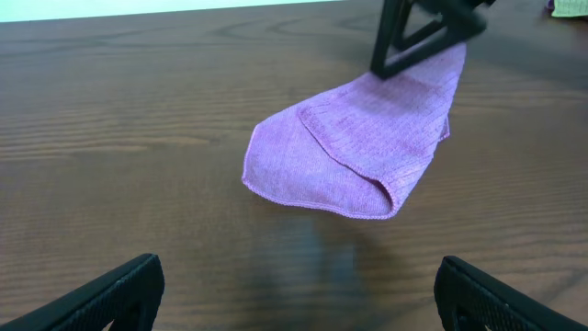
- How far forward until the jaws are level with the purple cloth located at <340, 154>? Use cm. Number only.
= 17.7
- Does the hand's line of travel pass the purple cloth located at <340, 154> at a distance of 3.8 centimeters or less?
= no
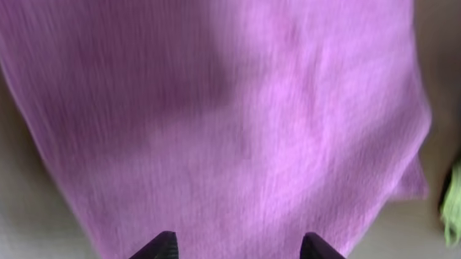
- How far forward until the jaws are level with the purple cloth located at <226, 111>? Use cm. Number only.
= 8.0
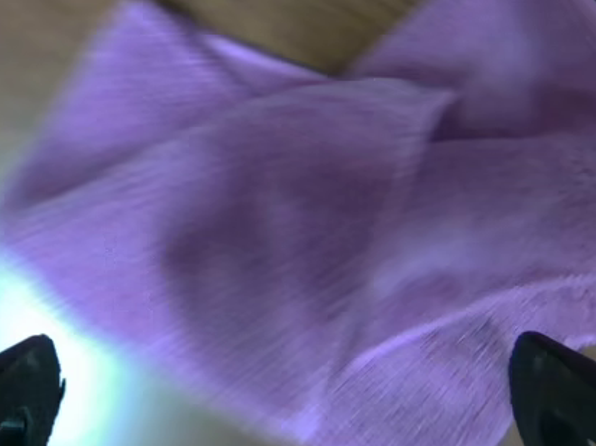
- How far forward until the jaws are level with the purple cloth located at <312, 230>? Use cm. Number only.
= 7.5
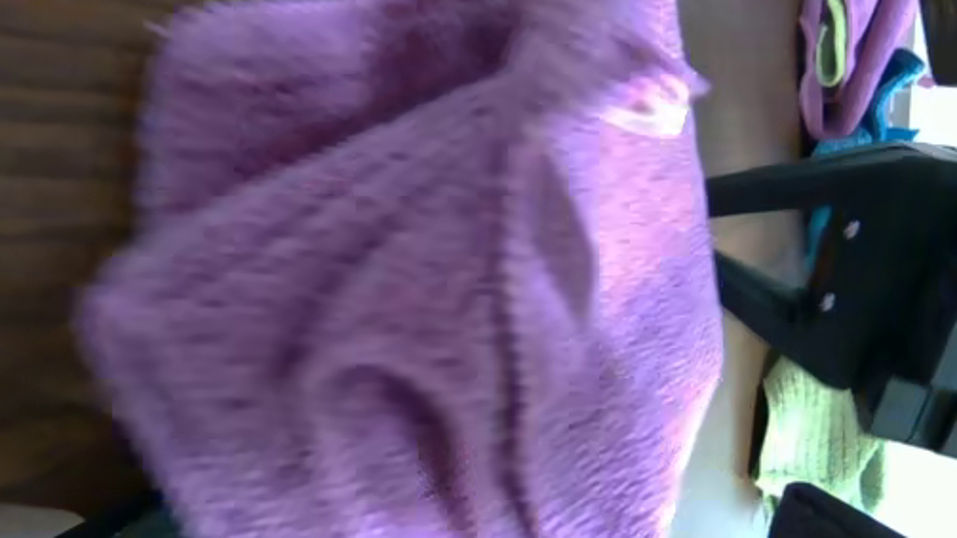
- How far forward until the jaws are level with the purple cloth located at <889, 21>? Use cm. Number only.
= 34.5
